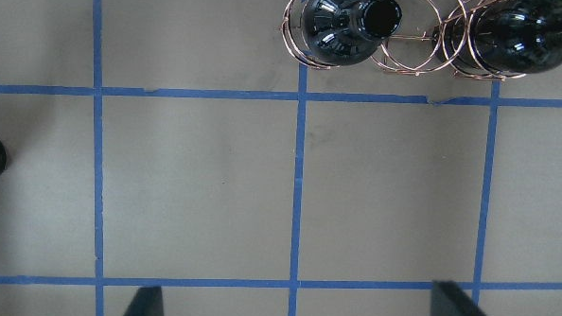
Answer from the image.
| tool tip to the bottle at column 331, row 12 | 24.6 cm |
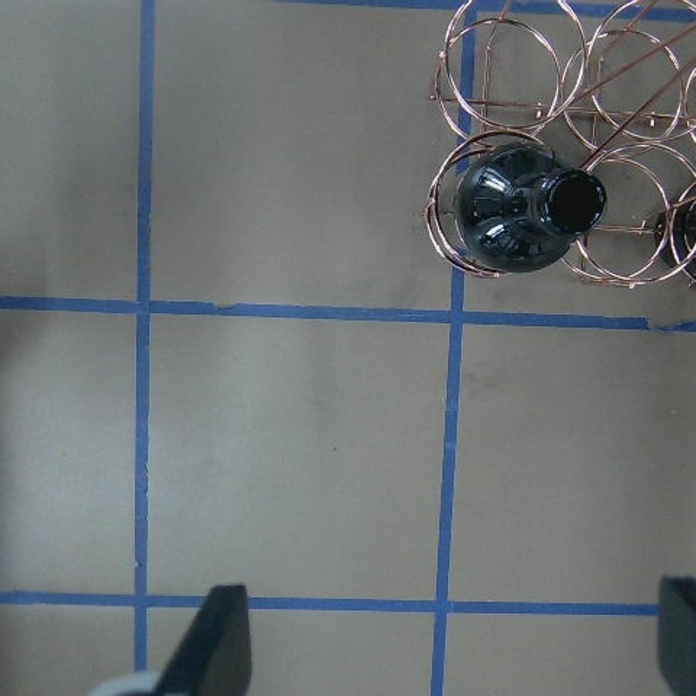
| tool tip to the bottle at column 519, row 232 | 22.4 cm |
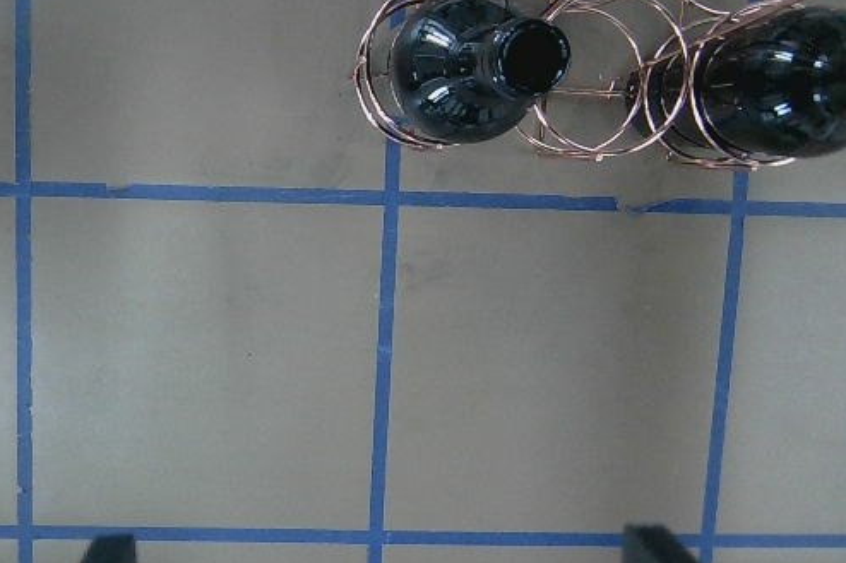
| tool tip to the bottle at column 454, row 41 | 24.6 cm |
